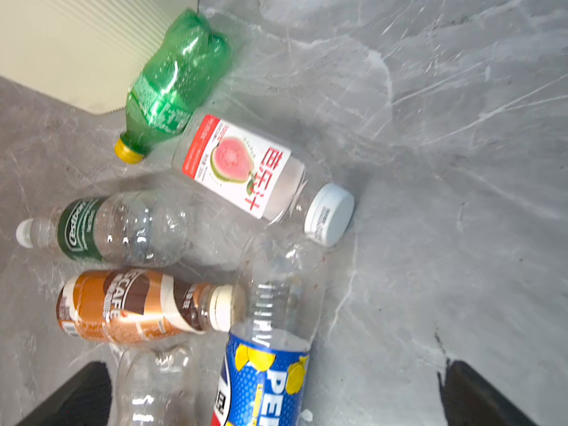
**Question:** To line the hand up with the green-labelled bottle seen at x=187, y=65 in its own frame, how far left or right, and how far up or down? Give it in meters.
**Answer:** left by 0.076 meters, up by 0.039 meters

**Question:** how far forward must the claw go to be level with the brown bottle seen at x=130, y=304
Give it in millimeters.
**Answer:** 141 millimeters

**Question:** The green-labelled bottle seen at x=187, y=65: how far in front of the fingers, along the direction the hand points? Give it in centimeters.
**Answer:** 26.3 centimeters

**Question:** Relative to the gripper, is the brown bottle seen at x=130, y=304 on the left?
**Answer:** yes

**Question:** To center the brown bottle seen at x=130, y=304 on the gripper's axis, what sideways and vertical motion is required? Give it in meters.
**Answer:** left by 0.113 meters, down by 0.113 meters

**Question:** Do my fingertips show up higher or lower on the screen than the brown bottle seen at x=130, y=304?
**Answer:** lower

